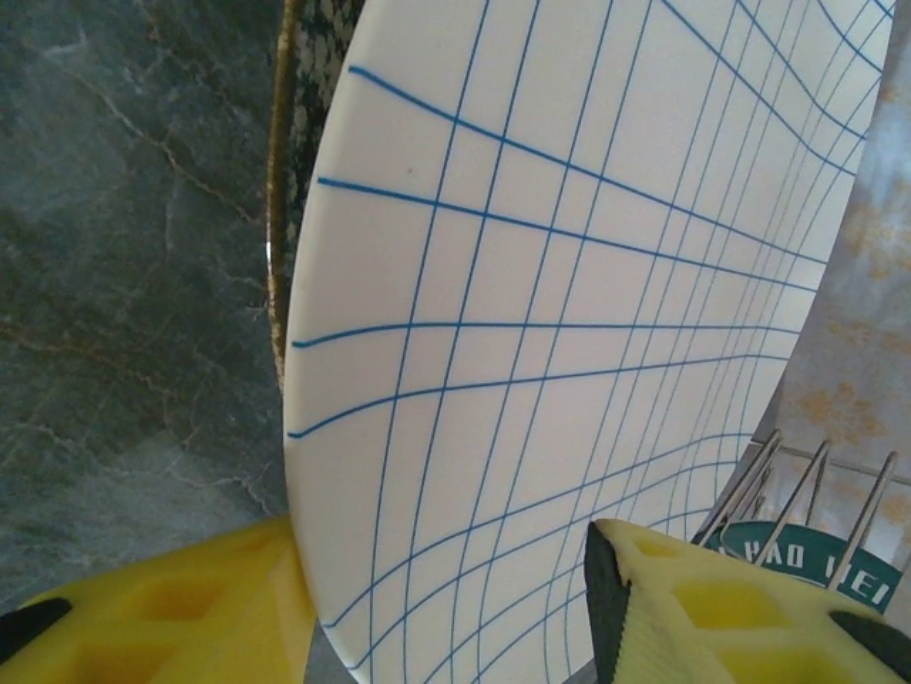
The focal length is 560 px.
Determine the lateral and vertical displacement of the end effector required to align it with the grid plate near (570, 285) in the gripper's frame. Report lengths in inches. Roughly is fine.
1 in to the right, 1 in up
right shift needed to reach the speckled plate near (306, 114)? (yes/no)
no
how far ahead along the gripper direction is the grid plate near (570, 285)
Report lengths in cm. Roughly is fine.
6 cm
